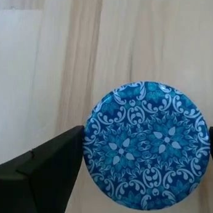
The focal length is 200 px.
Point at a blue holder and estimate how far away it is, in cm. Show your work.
Pixel: (146, 146)
Opposite edges: (83, 145), (210, 145)
Apparent size = 210 - 83 = 127 px
Physical size ≈ 5.8 cm
Distance = focal length × physical size / apparent size = 200 × 5.8 / 127 = 9.1 cm
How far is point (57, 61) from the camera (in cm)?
13.8
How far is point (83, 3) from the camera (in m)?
0.14
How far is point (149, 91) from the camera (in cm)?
9.0
